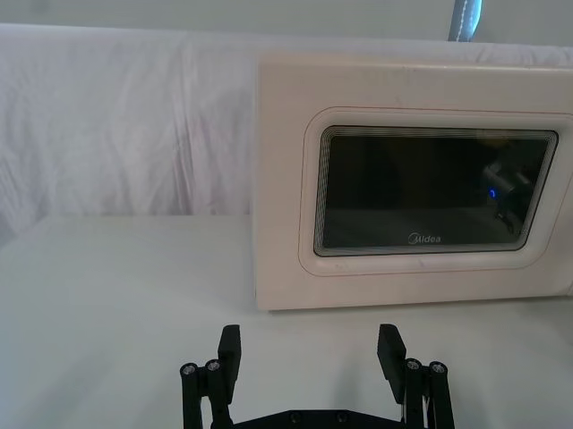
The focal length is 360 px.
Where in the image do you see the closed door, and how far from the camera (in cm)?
(421, 188), 32.8 cm

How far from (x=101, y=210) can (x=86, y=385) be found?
44.5cm

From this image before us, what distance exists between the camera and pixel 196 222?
0.589m

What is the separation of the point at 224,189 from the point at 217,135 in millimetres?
101

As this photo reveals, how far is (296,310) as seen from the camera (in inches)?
14.83

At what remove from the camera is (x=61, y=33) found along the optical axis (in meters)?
0.566

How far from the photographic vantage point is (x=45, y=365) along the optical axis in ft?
0.987

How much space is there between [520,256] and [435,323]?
0.381ft

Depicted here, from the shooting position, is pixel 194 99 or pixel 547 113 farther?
pixel 194 99

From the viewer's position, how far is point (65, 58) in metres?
0.574

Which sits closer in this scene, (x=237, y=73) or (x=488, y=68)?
(x=488, y=68)

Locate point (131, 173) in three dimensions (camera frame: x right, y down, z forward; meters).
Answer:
(-0.288, -0.076, 0.645)

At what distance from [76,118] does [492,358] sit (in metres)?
0.688

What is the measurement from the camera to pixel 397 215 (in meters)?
0.336

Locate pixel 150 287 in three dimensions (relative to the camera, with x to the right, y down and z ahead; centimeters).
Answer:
(-16.2, 8.4, 41.4)

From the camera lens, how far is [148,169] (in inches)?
25.40

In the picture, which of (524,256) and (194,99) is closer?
(524,256)

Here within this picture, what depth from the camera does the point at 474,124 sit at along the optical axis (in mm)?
305
